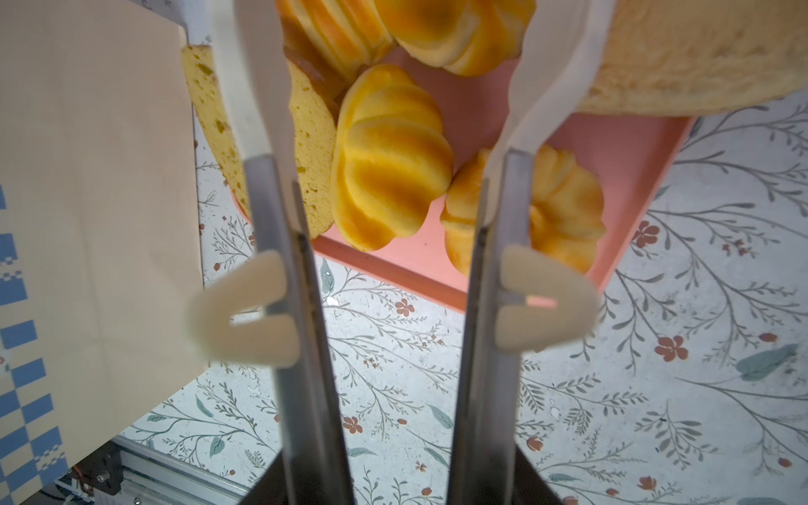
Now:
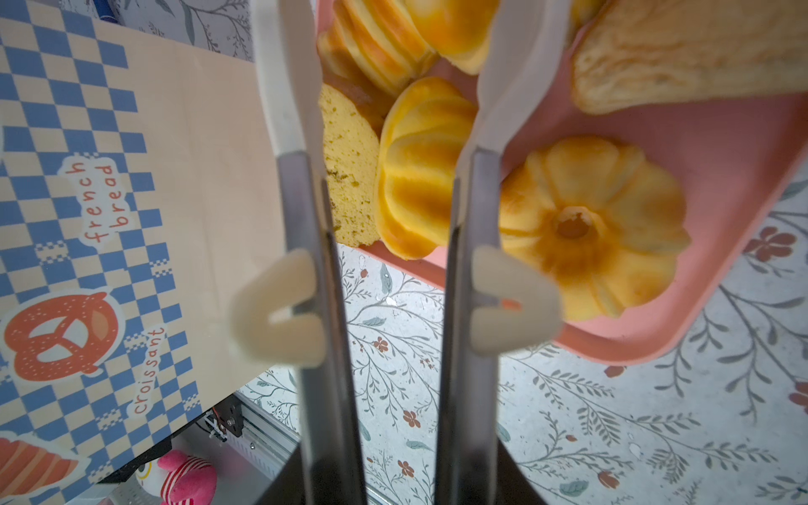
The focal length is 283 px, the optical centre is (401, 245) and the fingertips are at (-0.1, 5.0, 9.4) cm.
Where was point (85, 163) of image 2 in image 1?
out of view
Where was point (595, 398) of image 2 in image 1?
[525, 373]
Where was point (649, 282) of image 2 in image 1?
[580, 263]
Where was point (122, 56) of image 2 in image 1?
out of view
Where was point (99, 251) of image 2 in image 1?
out of view
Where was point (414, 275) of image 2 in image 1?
[360, 271]
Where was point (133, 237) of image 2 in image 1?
out of view
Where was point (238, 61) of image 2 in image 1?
[138, 8]
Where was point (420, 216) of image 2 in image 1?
[385, 202]
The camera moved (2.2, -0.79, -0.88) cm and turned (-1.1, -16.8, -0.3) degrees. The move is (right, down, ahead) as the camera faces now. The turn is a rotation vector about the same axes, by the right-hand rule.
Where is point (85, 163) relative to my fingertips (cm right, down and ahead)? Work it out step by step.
In image 1: out of view, so can't triangulate
Estimated depth ≈ 16.7 cm
Right of the camera ≈ -18.8 cm
Down from the camera ≈ -4.5 cm
From the fingertips = (right, down, depth) − fingertips = (-18.8, -4.5, 16.7) − (-0.1, 5.0, 9.4) = (-18.7, -9.5, 7.3) cm
If I closed now, would that point be between the fingertips? no
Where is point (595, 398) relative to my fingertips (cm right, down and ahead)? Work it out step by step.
In image 1: (525, 373)
Lens distortion: small
With the camera's turn undone = (525, 373) rotated by (1.1, 16.8, 0.3) degrees = (640, 393)
Parallax in x = 640 − 595 = 45 px
Pixels from centre = 640 − 401 = 239 px
Depth = (focal length × move right − pixels from centre × move ahead) ÷ parallax = (283 × 2.2 − 239 × (-0.88)) ÷ 45 = (622.6 − (-210.32)) ÷ 45 = 832.92 ÷ 45 = 18.5 cm
Right of the camera ≈ 12.7 cm
Down from the camera ≈ 9.4 cm
From the fingertips = (right, down, depth) − fingertips = (12.7, 9.4, 18.5) − (-0.1, 5.0, 9.4) = (12.8, 4.4, 9.1) cm
If I closed now, would that point be between the fingertips? no
